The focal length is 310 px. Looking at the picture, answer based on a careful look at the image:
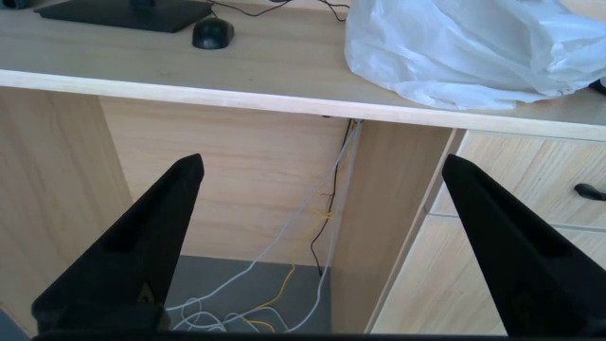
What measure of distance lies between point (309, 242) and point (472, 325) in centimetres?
61.6

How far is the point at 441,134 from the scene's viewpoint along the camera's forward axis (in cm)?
37.8

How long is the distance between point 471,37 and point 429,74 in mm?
50

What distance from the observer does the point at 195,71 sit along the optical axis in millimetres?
358

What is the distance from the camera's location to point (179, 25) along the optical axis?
48.7cm

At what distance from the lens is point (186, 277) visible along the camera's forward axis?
1142 mm

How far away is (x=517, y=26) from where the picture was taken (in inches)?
9.91

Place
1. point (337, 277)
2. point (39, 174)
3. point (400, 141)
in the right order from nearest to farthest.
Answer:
point (400, 141) → point (39, 174) → point (337, 277)

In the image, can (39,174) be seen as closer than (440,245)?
No

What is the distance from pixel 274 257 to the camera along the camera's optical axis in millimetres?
1181

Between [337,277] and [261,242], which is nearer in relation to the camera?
[337,277]

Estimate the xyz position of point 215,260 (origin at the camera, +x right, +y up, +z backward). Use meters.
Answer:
(-0.333, -0.323, -1.192)

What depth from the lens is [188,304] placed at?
106.7 centimetres

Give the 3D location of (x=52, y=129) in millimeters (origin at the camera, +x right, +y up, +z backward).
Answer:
(-557, 107, -681)

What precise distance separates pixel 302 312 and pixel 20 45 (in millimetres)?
1002

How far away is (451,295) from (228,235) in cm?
80.7

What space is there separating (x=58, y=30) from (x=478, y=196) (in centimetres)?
57.8

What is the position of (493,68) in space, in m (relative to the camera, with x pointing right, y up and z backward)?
(0.190, 0.107, -0.299)

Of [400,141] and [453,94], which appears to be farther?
[400,141]

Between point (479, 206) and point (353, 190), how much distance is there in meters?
0.751

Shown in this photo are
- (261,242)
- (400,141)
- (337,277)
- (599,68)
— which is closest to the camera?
(599,68)

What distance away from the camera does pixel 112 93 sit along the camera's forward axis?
0.327 meters

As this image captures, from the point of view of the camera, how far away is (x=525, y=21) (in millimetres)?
237
